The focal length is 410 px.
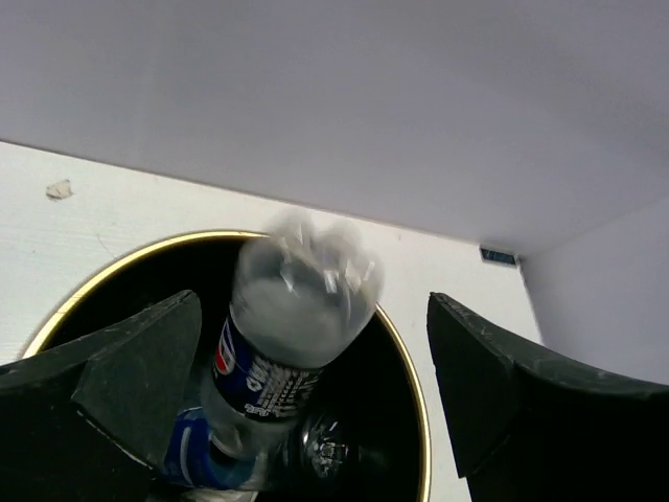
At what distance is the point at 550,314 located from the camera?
0.857 meters

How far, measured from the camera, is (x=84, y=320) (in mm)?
199

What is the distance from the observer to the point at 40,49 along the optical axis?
0.371 m

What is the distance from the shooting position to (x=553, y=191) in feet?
2.239

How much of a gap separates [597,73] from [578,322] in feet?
1.704

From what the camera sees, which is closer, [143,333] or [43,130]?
[143,333]

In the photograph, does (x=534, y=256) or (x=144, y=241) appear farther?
(x=534, y=256)

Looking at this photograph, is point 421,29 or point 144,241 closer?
point 421,29

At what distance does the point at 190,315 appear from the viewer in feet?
0.457

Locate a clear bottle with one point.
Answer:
(298, 324)

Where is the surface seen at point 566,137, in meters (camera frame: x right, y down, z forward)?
(0.329, -0.161, 0.558)

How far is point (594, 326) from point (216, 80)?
789 millimetres

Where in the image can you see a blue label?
(199, 460)

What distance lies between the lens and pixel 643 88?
0.491 metres

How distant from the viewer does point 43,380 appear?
6.9cm

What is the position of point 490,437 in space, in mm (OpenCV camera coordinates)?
(37, 41, 91)

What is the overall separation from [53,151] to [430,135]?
46.2cm

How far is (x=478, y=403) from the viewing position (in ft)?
0.323

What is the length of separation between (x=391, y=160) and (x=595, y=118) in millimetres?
269
